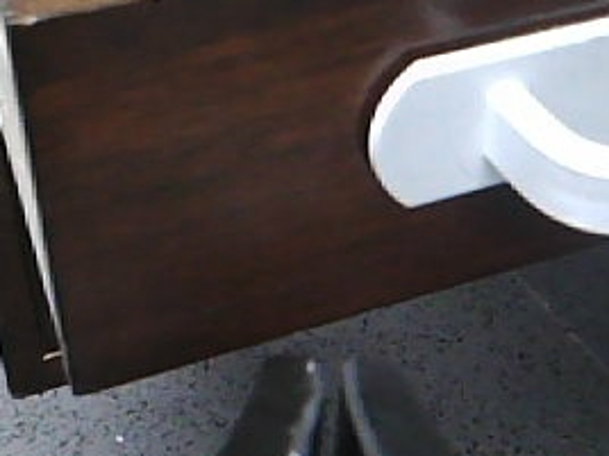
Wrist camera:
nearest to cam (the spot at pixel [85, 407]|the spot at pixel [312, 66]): spot at pixel [312, 66]
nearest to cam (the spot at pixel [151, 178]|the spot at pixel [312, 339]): spot at pixel [151, 178]
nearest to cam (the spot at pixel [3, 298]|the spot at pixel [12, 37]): spot at pixel [12, 37]
